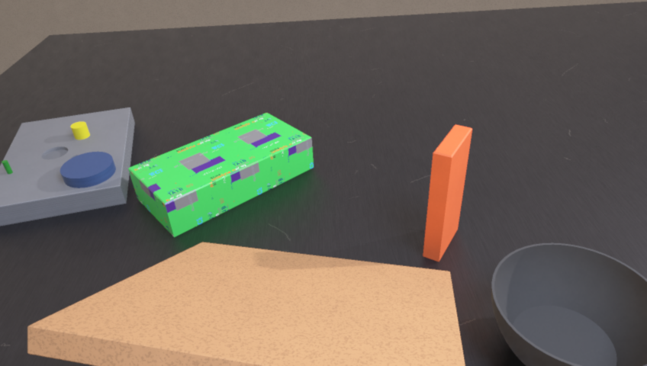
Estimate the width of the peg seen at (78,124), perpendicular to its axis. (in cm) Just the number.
1.3
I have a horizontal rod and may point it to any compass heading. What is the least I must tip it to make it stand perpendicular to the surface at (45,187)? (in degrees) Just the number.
90
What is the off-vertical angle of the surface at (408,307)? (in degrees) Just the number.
61
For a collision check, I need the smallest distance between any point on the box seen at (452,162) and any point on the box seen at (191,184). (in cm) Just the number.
12.6
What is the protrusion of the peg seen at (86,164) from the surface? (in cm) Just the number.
0.9
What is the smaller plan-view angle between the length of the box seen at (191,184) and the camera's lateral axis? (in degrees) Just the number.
41
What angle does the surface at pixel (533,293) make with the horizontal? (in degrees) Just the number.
58
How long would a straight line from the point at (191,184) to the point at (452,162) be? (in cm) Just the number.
18.8
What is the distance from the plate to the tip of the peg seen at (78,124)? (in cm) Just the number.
1.2
